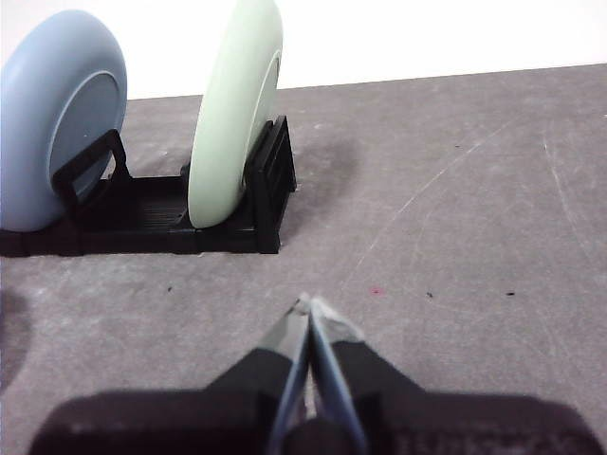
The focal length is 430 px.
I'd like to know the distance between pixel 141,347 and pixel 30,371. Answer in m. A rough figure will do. The distance separating pixel 141,347 and pixel 30,371 is roughly 0.07 m.
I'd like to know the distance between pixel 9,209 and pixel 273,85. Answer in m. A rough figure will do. The distance separating pixel 9,209 and pixel 273,85 is roughly 0.23 m.
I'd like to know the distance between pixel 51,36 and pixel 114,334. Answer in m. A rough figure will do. The distance separating pixel 51,36 and pixel 114,334 is roughly 0.22 m.
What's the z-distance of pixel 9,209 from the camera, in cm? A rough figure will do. Relative to the camera, pixel 9,209 sits at a depth of 34 cm.
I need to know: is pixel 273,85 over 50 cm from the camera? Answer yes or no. No.
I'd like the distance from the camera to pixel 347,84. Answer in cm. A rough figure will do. The camera is separated from pixel 347,84 by 76 cm.
